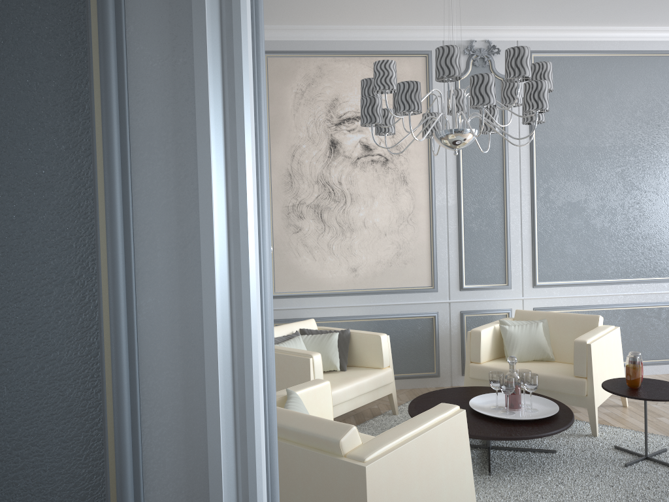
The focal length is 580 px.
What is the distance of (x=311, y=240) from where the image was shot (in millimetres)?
4364

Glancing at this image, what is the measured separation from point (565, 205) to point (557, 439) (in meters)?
1.95

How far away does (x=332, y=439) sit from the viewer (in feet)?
6.04

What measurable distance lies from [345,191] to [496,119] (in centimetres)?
138

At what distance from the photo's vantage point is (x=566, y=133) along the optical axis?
4.54 m

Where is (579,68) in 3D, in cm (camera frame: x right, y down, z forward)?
(192, -135, 454)

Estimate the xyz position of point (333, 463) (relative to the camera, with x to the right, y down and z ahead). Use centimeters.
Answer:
(0, 70, 183)

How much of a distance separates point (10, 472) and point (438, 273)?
3.96m

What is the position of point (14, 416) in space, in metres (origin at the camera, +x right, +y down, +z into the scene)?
(-0.38, 0.21, 0.69)

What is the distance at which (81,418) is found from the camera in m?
0.70

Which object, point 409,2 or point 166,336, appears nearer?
point 166,336

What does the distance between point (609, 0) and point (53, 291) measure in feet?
14.0

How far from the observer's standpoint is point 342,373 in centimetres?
371

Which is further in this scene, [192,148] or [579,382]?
[579,382]

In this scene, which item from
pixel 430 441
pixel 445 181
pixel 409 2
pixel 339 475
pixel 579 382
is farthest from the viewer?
pixel 445 181

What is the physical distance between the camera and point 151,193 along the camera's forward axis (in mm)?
699

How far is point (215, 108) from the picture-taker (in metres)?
0.71

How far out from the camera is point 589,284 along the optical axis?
457 cm

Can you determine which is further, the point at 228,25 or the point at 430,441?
the point at 430,441

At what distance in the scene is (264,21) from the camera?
414 cm

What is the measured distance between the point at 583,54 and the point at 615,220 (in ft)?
4.35

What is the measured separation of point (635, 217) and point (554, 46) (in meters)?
1.49

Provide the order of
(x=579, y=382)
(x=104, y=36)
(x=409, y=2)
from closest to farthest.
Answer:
(x=104, y=36) < (x=579, y=382) < (x=409, y=2)
